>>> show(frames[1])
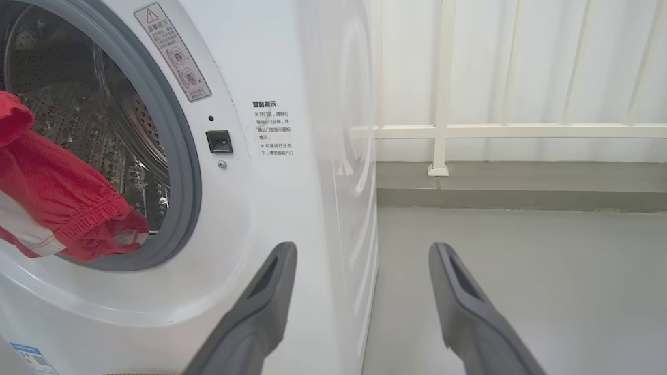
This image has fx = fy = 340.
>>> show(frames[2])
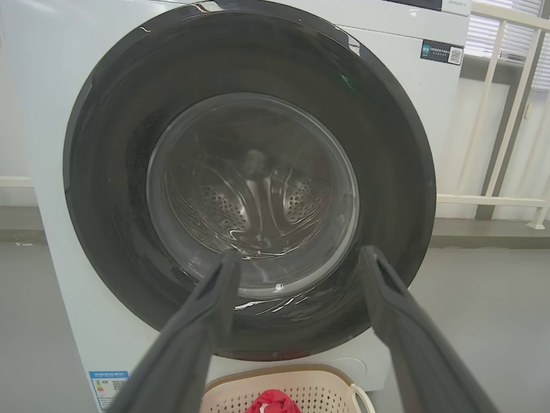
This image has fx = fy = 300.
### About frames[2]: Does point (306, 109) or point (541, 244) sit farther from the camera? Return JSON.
{"answer": "point (541, 244)"}

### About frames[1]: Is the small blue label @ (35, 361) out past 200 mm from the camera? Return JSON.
{"answer": true}

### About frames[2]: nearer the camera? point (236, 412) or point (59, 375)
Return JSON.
{"answer": "point (236, 412)"}

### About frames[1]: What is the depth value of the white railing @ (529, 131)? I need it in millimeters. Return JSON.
{"answer_mm": 1125}

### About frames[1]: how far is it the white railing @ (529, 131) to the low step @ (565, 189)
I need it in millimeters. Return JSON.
{"answer_mm": 228}

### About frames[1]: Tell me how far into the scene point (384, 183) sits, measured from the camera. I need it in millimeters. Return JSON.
{"answer_mm": 1209}

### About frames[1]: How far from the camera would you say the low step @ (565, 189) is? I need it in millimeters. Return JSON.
{"answer_mm": 1041}

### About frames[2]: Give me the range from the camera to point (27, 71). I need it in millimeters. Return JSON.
{"answer_mm": 399}

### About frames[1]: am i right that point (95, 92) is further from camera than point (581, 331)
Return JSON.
{"answer": true}

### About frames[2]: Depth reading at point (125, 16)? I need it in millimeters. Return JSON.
{"answer_mm": 389}

